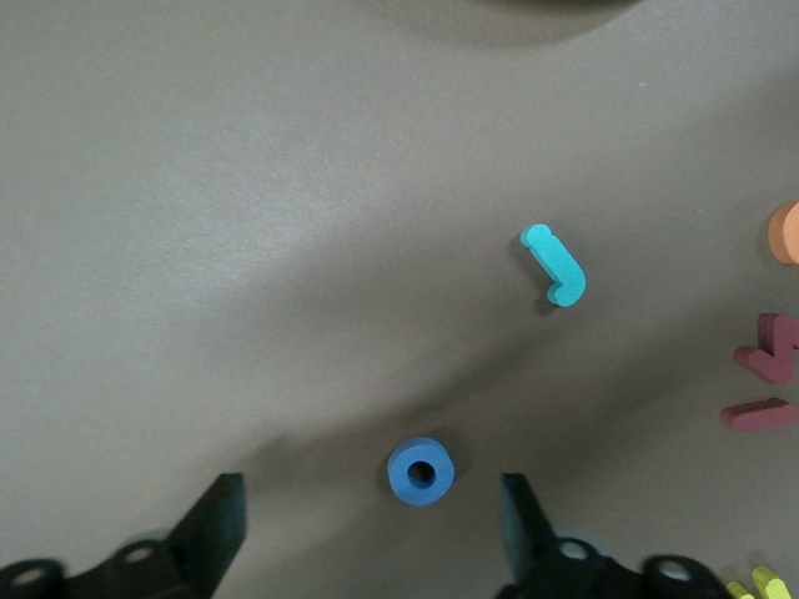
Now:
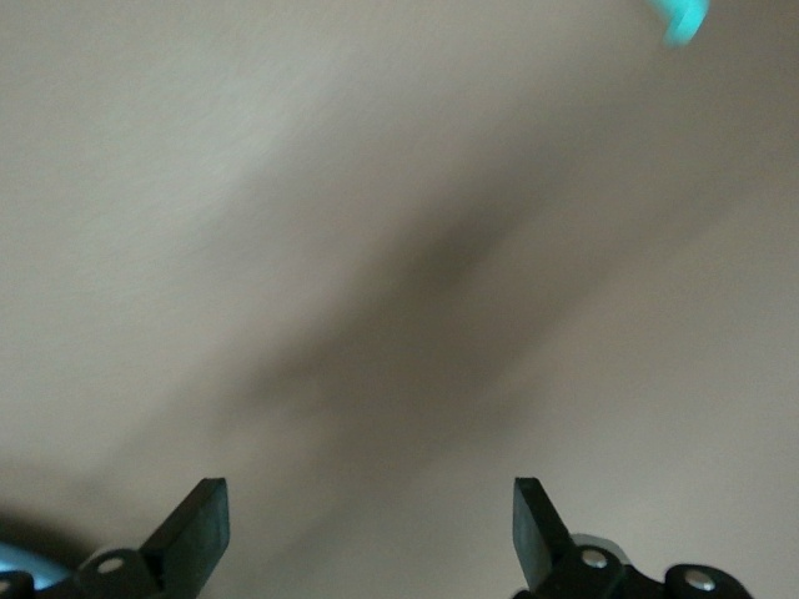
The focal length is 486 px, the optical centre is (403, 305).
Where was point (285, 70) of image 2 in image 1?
[119, 253]
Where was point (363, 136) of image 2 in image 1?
[191, 335]
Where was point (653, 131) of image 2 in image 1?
[528, 391]
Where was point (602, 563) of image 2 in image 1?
on the gripper
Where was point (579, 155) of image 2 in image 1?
[437, 400]
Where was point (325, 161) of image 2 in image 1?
[143, 352]
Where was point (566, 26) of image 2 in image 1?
[439, 266]
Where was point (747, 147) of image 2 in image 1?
[637, 427]
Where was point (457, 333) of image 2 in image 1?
[261, 568]
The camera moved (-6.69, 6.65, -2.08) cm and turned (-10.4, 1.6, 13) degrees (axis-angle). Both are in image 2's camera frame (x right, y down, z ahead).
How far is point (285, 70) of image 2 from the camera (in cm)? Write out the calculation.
Match in image 1: (119, 253)
Lens distortion: small
Without the rotation = (119, 253) rotated by (10.4, -1.6, -13) degrees = (78, 231)
Disparity in x = 78 − 285 = -207 px
Pixels from centre = 78 − 403 = -325 px
Depth = (focal length × move right − pixels from centre × move ahead) ÷ disparity = (486 × (-6.69) − (-325) × (-2.08)) ÷ (-207) = (-3251.34 − 676) ÷ (-207) = -3927.34 ÷ (-207) = 19.0 cm
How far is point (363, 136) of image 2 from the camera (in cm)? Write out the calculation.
Match in image 1: (191, 335)
Lens distortion: small
Without the rotation = (191, 335) rotated by (10.4, -1.6, -13) degrees = (178, 296)
Disparity in x = 178 − 363 = -185 px
Pixels from centre = 178 − 403 = -225 px
Depth = (focal length × move right − pixels from centre × move ahead) ÷ disparity = (486 × (-6.69) − (-225) × (-2.08)) ÷ (-185) = (-3251.34 − 468) ÷ (-185) = -3719.34 ÷ (-185) = 20.1 cm
